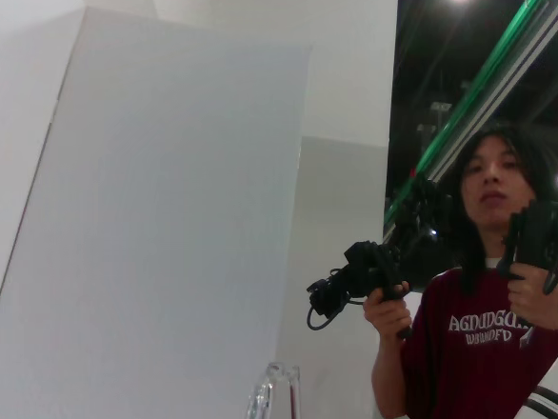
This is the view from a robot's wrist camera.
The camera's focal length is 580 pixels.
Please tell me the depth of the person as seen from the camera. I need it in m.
1.079 metres.
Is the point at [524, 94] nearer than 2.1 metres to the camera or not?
Nope.
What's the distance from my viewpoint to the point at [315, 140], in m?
2.139 metres.
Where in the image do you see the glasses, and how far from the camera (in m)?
Not in view.
